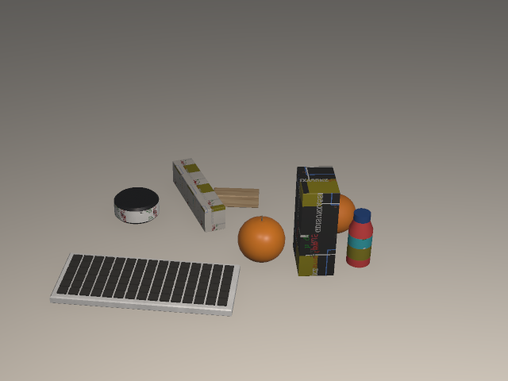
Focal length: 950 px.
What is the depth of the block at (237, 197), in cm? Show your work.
True span ≈ 7.6 cm
Endpoints: (218, 197), (258, 198)
Apparent span = √((258 − 218)² + (198 − 197)²) = 40 px
Distance = focal length × true span ÷ apparent span = 950 × 7.6 ÷ 40 = 180.5 cm
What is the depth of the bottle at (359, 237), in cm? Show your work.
True span ≈ 10.8 cm
Endpoints: (357, 267), (363, 208)
Apparent span = √((363 − 357)² + (267 − 208)²) = 59 px
Distance = focal length × true span ÷ apparent span = 950 × 10.8 ÷ 59 = 173.9 cm
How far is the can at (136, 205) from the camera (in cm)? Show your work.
True span ≈ 8.3 cm
Endpoints: (114, 205), (159, 205)
Apparent span = 159 − 114 = 45 px
Distance = focal length × true span ÷ apparent span = 950 × 8.3 ÷ 45 = 175.2 cm
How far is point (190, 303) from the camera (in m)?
1.549
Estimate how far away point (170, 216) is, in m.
1.801
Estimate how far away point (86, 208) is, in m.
1.819
